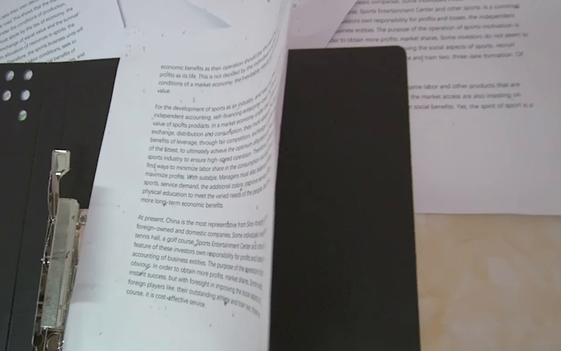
What is the distance between the camera and the spot at pixel (x=114, y=99)?
(A) 39.7 centimetres
(B) 21.0 centimetres
B
Next, the distance between the spot at pixel (x=478, y=73) and the spot at pixel (x=181, y=170).
(A) 19.7 centimetres
(B) 48.0 centimetres
(C) 12.6 centimetres
(D) 30.8 centimetres
A
What is the depth value of the spot at pixel (x=181, y=170)?
(A) 19.4 centimetres
(B) 29.2 centimetres
(C) 43.9 centimetres
A
Find the distance between the spot at pixel (x=553, y=298) and the camera.
(A) 17.6 centimetres
(B) 37.9 centimetres
A
Tell me the distance from the viewpoint to the spot at pixel (x=494, y=346).
(A) 25.6 centimetres
(B) 17.0 centimetres
(C) 11.2 centimetres
(D) 7.5 centimetres
B
